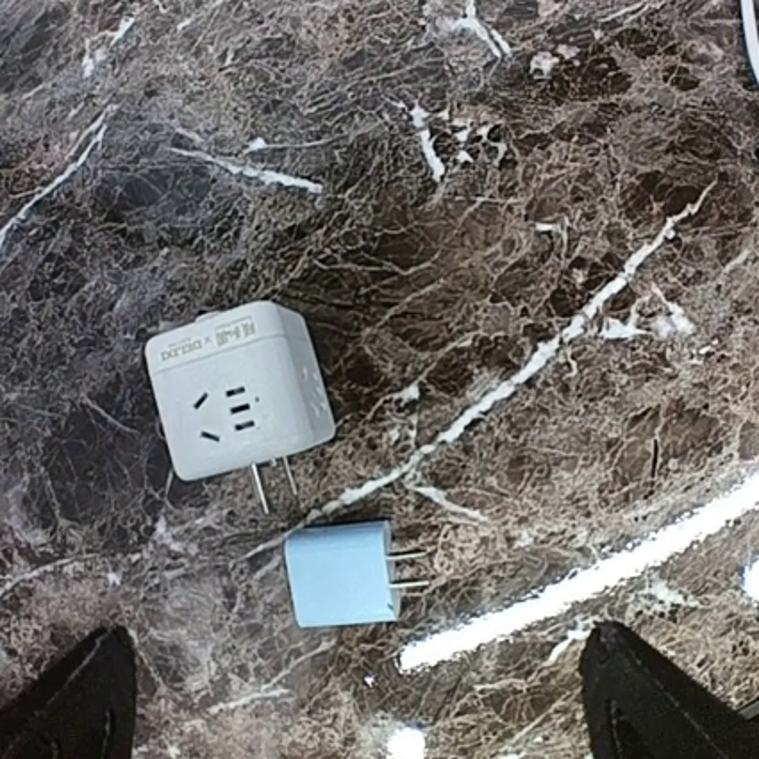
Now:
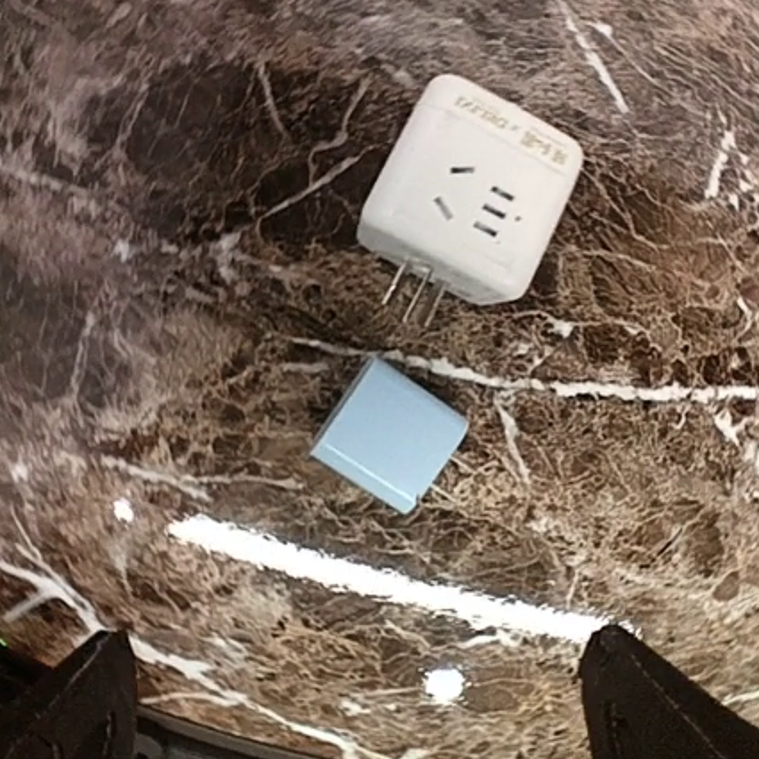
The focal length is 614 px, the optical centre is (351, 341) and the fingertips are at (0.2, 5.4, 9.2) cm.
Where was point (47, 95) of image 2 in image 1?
[0, 516]
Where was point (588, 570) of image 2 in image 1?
[599, 537]
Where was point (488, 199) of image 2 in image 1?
[230, 403]
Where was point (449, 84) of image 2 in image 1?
[153, 349]
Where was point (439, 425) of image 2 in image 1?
[360, 550]
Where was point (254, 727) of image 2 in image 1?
out of view
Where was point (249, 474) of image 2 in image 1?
[296, 658]
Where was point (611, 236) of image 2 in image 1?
[388, 292]
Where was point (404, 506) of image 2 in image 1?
[388, 617]
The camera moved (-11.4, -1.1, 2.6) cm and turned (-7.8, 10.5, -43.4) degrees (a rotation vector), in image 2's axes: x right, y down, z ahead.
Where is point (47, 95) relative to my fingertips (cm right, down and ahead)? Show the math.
Same point in image 1: (0, 516)
Lens distortion: too large to triangulate
Estimated depth ≈ 23.0 cm
Right of the camera ≈ -13.3 cm
Down from the camera ≈ -10.7 cm
Offset = (right, down, depth) - fingertips = (-13.3, -10.7, 23.0) - (0.2, 5.4, 9.2) = (-13.5, -16.1, 13.8) cm
If I closed now, would that point be between the fingertips? no
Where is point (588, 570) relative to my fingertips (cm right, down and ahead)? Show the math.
Same point in image 1: (599, 537)
Lens distortion: too large to triangulate
Estimated depth ≈ 24.1 cm
Right of the camera ≈ 10.3 cm
Down from the camera ≈ 10.0 cm
Offset = (right, down, depth) - fingertips = (10.3, 10.0, 24.1) - (0.2, 5.4, 9.2) = (10.1, 4.6, 14.9) cm
If I closed now, would that point be between the fingertips? no
